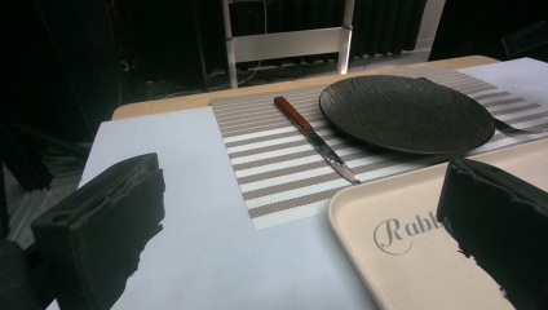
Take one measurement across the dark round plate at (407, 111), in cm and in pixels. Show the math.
Physical size ≈ 24.0 cm
Edge pixels: (320, 108), (501, 122)
Size in the image = sqrt((501 - 320)^2 + (122 - 108)^2) = 182 px
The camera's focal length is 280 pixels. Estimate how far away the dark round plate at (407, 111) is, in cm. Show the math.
Distance from the camera = focal length * physical size / size in the image = 280 * 24.0 / 182 = 36.9 cm
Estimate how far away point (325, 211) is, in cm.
25.0
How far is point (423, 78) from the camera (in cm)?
48.6
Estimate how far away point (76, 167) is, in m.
1.310
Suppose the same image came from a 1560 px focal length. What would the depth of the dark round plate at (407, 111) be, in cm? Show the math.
Distance from the camera = focal length * physical size / size in the image = 1560 * 24.0 / 182 = 205.7 cm
